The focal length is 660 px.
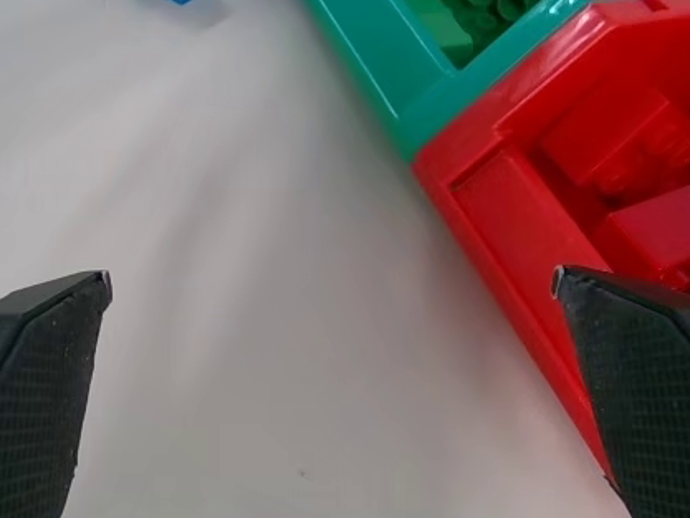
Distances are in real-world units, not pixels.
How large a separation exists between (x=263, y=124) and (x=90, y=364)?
15.6 centimetres

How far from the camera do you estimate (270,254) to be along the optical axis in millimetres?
208

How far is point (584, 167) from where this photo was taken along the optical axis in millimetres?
174

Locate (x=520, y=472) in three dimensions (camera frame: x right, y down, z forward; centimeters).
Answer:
(4.7, 5.8, 18.1)

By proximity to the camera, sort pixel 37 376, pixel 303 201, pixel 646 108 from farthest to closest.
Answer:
1. pixel 303 201
2. pixel 646 108
3. pixel 37 376

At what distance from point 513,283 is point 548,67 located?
55 mm

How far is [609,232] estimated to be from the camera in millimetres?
167

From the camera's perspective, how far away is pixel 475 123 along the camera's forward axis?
17.5cm

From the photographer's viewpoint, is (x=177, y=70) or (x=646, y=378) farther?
(x=177, y=70)

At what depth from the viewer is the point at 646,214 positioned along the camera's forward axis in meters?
0.169

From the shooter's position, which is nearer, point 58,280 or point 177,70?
point 58,280

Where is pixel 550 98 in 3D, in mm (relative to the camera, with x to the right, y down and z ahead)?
(53, -42, 170)

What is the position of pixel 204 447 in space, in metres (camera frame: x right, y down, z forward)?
(-0.037, 0.049, 0.170)

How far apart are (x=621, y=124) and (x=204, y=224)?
12.5 cm

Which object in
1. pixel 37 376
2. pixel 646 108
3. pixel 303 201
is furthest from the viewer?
pixel 303 201

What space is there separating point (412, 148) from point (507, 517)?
0.103 metres

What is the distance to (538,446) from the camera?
18.6 centimetres

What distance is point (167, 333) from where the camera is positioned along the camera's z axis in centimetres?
18.6

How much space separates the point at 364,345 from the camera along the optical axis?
19.5 cm

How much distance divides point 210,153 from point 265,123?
0.025 m

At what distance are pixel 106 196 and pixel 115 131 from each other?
0.028 metres

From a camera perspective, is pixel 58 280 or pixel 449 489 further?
pixel 449 489

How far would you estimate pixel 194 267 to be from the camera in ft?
0.654
